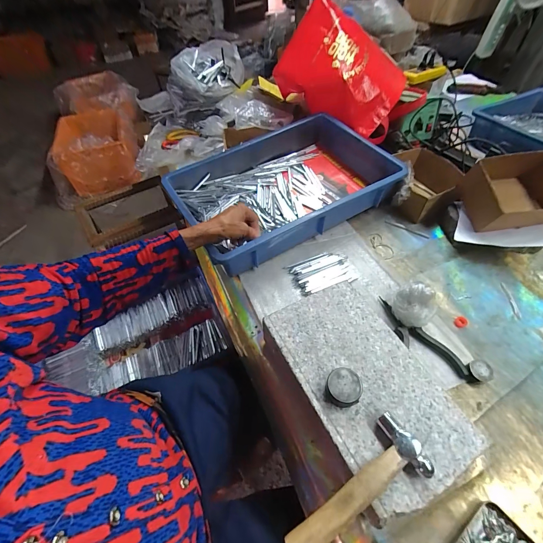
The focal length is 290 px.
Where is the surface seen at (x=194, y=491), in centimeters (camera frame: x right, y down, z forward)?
(-8.7, 24.8, 32.3)

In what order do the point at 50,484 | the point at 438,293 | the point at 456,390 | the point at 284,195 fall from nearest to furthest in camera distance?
the point at 50,484 → the point at 456,390 → the point at 438,293 → the point at 284,195

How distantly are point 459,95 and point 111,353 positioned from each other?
1.39 meters

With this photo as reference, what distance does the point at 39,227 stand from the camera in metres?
1.90

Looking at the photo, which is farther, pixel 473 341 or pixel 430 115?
pixel 430 115

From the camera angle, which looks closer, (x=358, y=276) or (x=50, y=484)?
(x=50, y=484)

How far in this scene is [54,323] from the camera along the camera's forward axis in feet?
0.98

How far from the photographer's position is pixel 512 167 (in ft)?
1.72

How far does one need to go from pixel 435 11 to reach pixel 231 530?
174.9 cm

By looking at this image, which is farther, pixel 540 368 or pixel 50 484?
pixel 540 368

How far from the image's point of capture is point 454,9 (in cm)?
118.2

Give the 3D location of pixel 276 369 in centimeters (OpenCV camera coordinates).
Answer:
(0.8, 15.0, 43.9)

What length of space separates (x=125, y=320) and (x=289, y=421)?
0.56 metres

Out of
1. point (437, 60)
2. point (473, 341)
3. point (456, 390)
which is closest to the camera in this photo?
point (456, 390)

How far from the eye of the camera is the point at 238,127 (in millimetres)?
769

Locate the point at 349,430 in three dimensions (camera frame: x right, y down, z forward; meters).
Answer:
(0.082, 0.168, 0.304)

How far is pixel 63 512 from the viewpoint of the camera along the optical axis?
18.1 centimetres

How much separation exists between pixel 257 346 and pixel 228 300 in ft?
0.36

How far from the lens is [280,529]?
37.2cm

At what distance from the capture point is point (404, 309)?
1.423ft

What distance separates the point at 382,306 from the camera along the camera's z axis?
477 millimetres

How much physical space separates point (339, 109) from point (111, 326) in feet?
2.72

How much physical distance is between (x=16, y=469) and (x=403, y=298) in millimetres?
449
